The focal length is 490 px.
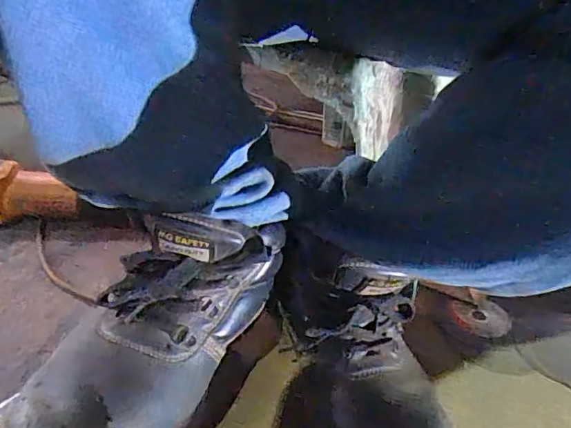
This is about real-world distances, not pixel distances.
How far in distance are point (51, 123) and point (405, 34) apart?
0.270m

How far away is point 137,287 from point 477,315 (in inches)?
15.89

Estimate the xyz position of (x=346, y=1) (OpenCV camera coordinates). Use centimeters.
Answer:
(4.9, -17.1, 39.5)

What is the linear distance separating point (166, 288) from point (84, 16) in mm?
197

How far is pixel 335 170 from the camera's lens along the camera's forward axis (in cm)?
42.5

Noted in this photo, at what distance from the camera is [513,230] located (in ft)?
0.900

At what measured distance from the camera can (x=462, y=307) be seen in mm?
578

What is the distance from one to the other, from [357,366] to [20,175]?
0.506 m

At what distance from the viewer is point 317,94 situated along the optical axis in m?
0.476

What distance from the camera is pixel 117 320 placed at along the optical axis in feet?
1.133

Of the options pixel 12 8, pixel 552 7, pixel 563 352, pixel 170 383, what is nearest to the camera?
pixel 12 8

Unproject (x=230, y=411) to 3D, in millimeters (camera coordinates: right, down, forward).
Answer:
(-48, 172, 430)

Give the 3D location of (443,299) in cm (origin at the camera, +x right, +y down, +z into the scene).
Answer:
(18.7, 10.1, 58.2)

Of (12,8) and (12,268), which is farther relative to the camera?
(12,268)

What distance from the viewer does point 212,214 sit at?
316 millimetres

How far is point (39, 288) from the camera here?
549mm

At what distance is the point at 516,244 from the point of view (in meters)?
0.270

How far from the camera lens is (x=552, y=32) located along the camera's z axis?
27.6 cm

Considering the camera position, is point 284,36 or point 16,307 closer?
point 284,36

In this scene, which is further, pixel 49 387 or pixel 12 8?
pixel 49 387

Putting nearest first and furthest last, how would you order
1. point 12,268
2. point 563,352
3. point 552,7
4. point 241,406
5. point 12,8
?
1. point 12,8
2. point 552,7
3. point 241,406
4. point 563,352
5. point 12,268

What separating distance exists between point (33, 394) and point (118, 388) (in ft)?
0.152

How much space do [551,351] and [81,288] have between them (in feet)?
1.656
